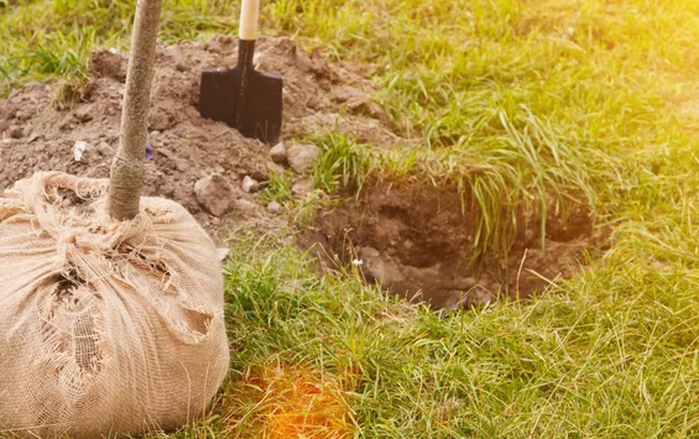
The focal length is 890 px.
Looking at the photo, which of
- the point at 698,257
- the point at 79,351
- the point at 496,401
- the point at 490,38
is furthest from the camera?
the point at 490,38

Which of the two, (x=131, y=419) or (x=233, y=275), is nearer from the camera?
(x=131, y=419)

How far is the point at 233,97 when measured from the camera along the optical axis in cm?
341

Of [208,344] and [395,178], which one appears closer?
[208,344]

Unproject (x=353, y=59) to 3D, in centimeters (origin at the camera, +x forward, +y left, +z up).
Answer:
(414, -2, 74)

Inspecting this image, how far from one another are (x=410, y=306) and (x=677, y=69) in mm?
2330

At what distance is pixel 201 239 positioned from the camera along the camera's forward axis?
7.99 ft

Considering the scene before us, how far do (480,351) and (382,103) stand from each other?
153 cm

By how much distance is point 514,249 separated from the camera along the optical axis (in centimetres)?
347

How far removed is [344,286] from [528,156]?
110 cm

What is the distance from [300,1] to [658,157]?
6.29ft

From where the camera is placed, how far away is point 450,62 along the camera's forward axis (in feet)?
13.5

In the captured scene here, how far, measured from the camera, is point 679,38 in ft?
14.7

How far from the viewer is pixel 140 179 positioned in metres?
2.24

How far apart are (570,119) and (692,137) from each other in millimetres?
526

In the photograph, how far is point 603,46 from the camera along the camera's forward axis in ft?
14.4

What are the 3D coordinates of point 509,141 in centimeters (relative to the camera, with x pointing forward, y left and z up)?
(350, -63, 31)

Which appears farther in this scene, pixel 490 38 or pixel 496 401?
pixel 490 38

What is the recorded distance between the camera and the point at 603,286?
2.91 metres

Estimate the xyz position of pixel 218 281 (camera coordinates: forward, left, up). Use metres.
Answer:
(2.36, 0.35, -0.16)

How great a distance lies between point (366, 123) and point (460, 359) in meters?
1.39

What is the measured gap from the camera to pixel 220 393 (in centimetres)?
235

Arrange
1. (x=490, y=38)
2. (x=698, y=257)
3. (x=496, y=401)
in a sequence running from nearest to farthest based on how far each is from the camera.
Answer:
(x=496, y=401)
(x=698, y=257)
(x=490, y=38)
